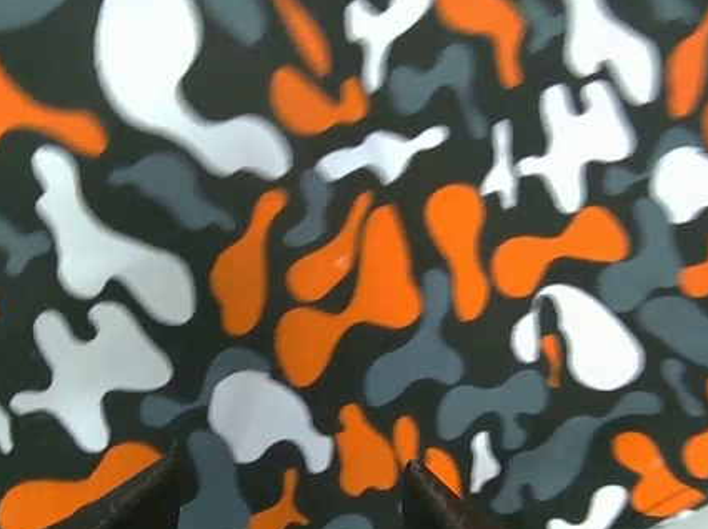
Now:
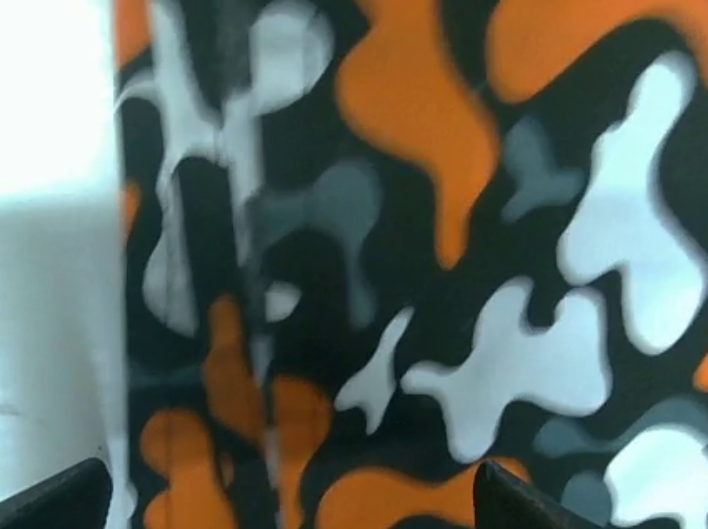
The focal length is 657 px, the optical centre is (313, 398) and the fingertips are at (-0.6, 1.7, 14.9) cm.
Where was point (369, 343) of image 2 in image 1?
out of view
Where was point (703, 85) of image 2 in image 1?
[77, 152]
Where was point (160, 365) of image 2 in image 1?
out of view
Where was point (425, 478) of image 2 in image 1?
[74, 473]
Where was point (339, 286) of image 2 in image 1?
out of view
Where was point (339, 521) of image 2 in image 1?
[19, 525]
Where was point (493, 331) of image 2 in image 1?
[58, 351]
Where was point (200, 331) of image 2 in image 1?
out of view
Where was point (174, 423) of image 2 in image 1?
out of view
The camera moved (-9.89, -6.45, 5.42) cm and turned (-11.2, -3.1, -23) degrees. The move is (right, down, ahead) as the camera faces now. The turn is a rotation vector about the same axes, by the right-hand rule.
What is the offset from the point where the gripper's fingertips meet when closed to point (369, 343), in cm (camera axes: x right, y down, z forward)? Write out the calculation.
Match in image 1: out of view, so can't triangulate
Estimated depth ≈ 14.5 cm
Right of the camera = (x - centre x) × depth / focal length = (369 - 313) × 14.5 / 657 = 1.2 cm
Down from the camera = (y - centre y) × depth / focal length = (343 - 398) × 14.5 / 657 = -1.2 cm
From the fingertips = (right, down, depth) - fingertips = (1.2, -1.2, 14.5) - (-0.6, 1.7, 14.9) = (1.8, -2.9, -0.4) cm
Between the fingers? no
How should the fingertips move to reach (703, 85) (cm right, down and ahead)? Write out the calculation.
Match in image 1: (77, 152)
Lens distortion: small
Corrected for the turn = (77, 152) rotated by (11.2, 3.1, 23) degrees = (244, -77)
Disparity in x = 244 - 703 = -459 px
Pixels from centre = 244 - 313 = -69 px
Depth = (focal length × move right - pixels from centre × move ahead) / disparity = (657 × (-9.89) - (-69) × 5.42) / (-459) = (-6497.73 - (-373.98)) / (-459) = -6123.75 / (-459) = 13.3 cm
Right of the camera ≈ 8.0 cm
Down from the camera ≈ -6.5 cm
From the fingertips = (right, down, depth) - fingertips = (8.0, -6.5, 13.3) - (-0.6, 1.7, 14.9) = (8.6, -8.2, -1.6) cm
Between the fingers? no
